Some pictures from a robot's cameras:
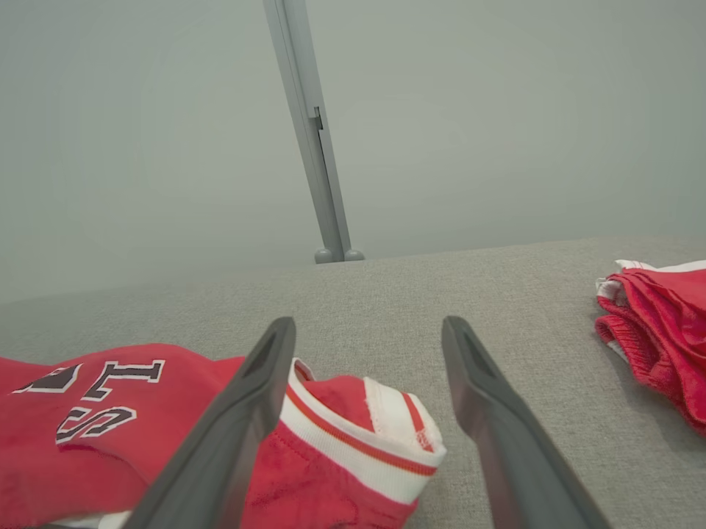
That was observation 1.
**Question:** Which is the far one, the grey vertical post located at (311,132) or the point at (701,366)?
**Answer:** grey vertical post located at (311,132)

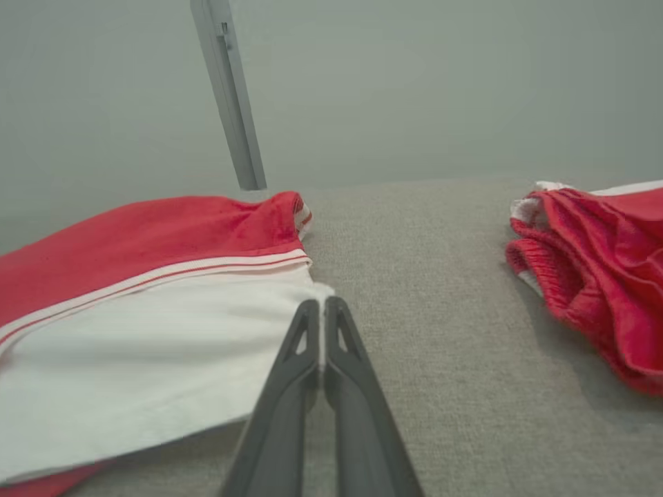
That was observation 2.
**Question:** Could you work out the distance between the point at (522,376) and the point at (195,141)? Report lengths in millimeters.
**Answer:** 648

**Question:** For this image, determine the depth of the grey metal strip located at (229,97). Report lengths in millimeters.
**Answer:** 595

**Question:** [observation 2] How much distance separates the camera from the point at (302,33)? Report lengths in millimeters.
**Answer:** 525

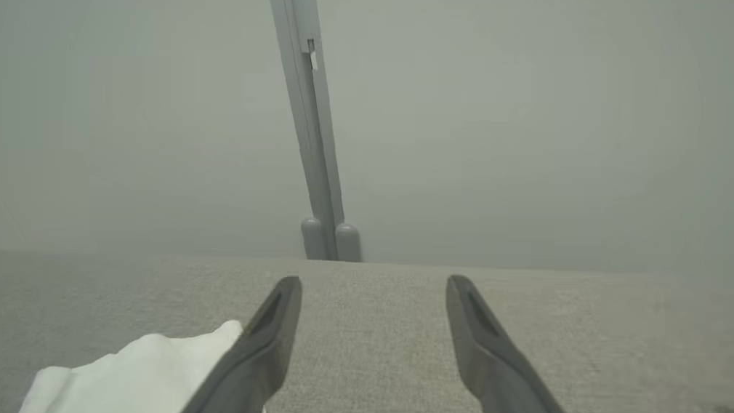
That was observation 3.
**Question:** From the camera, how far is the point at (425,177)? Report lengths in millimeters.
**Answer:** 528

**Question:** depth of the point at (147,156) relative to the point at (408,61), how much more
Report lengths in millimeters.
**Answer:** 165

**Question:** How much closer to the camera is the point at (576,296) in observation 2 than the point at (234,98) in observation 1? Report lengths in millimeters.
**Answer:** 511

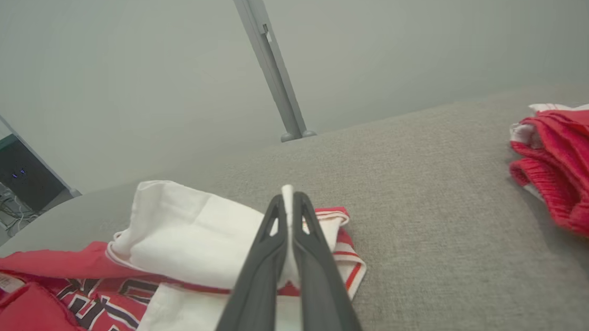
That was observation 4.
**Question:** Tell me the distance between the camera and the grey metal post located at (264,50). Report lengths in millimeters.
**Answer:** 616

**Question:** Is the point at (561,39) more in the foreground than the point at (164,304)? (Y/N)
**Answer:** N.

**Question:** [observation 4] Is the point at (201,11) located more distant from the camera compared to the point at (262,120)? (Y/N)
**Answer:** N.

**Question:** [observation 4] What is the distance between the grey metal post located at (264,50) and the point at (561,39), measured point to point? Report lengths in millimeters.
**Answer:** 582

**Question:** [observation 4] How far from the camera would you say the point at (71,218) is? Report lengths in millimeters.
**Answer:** 442

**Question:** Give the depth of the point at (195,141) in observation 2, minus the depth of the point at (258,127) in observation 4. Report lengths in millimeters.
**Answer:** -98

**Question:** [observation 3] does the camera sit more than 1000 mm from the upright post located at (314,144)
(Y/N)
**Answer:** N.

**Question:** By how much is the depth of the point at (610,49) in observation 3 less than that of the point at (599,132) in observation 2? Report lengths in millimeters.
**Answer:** 158

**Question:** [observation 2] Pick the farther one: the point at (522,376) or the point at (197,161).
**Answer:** point at (197,161)

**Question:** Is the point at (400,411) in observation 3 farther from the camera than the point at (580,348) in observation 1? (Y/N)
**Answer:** N.

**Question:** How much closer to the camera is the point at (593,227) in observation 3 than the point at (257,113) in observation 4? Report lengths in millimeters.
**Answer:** 202

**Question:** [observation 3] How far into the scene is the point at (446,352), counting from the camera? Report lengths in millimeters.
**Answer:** 199

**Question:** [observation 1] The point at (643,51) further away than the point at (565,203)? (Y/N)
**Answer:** N.

